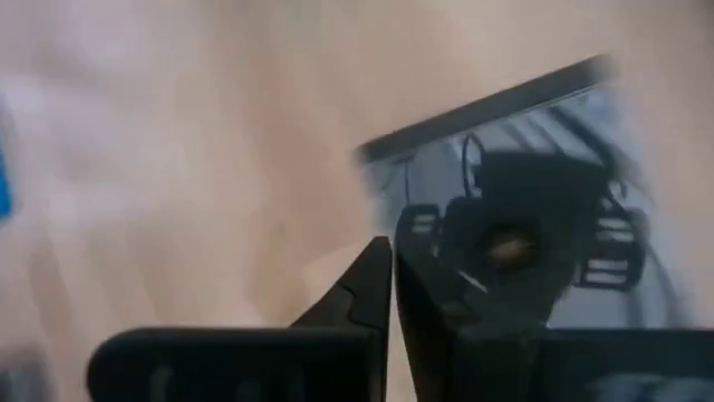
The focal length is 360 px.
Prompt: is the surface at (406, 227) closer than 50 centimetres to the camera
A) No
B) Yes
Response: B) Yes

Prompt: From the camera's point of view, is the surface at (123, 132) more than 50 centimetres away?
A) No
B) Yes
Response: A) No

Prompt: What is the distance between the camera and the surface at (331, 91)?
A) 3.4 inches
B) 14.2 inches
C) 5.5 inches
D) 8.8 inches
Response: D) 8.8 inches

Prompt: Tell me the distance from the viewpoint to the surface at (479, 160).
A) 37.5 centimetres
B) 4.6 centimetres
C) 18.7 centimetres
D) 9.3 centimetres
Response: C) 18.7 centimetres

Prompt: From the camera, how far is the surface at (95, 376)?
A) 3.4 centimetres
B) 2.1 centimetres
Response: A) 3.4 centimetres

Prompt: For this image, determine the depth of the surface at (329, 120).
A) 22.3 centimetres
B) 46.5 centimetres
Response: A) 22.3 centimetres

